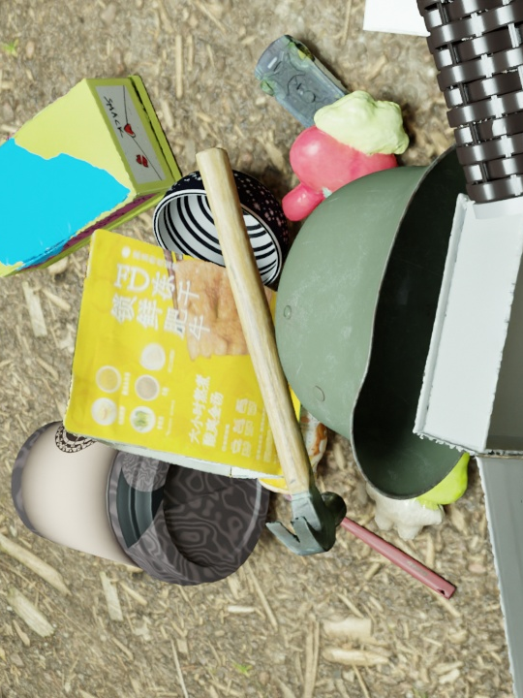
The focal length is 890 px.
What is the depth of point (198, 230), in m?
0.756
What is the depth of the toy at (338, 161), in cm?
72.7
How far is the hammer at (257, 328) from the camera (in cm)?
70.6
